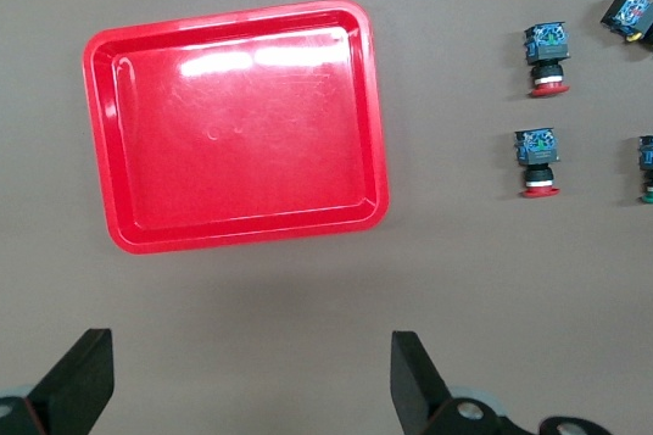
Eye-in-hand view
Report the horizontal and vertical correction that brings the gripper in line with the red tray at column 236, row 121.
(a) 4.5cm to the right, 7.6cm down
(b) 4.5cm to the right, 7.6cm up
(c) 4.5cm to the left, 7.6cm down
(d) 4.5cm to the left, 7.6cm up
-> (d) 4.5cm to the left, 7.6cm up
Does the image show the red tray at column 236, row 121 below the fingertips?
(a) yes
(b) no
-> (b) no
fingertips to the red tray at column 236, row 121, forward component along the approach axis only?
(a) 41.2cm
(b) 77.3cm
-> (a) 41.2cm
